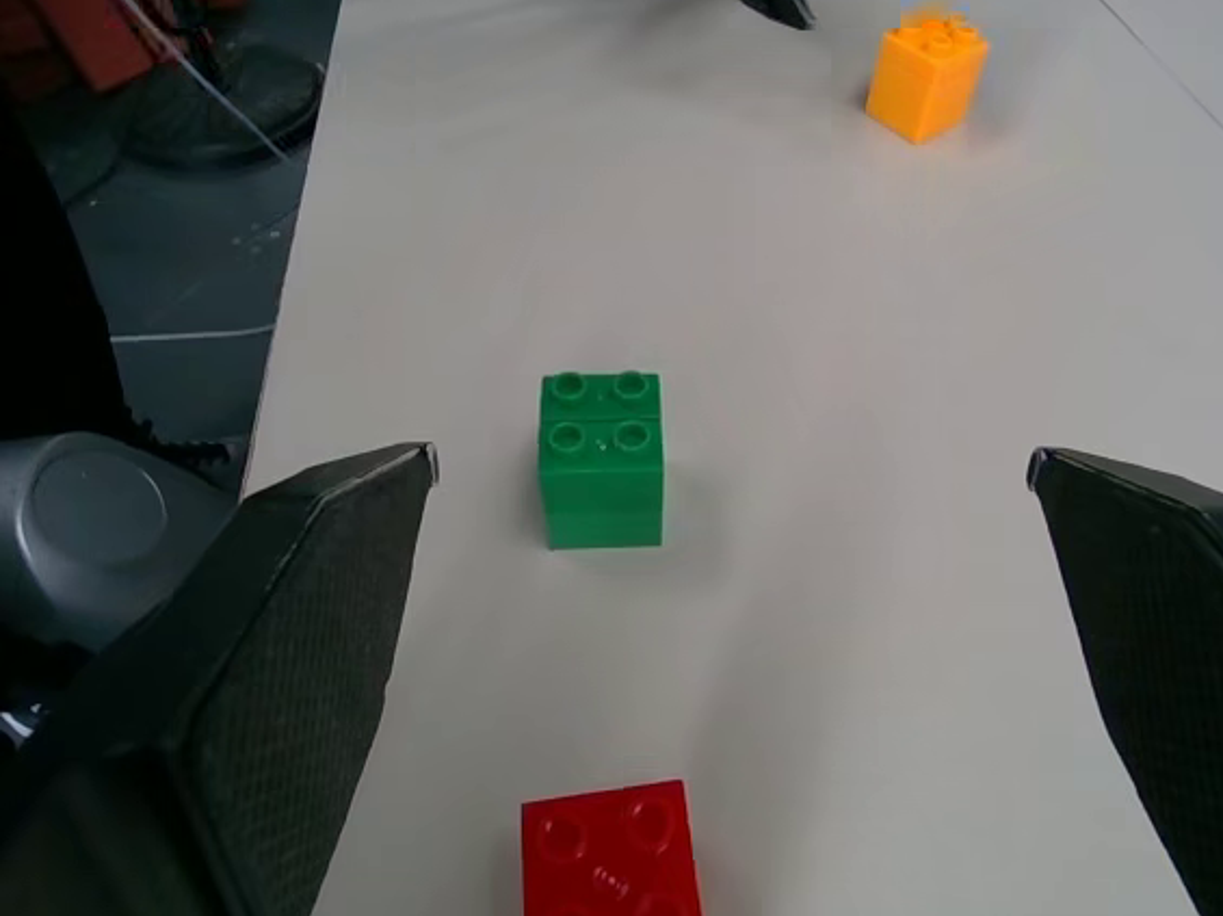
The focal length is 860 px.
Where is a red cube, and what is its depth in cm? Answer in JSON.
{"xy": [613, 854], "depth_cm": 14.6}
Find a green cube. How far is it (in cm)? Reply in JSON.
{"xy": [600, 453], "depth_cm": 19.8}
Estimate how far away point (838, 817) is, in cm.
18.4
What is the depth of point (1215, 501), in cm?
7.5
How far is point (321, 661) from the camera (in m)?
0.070
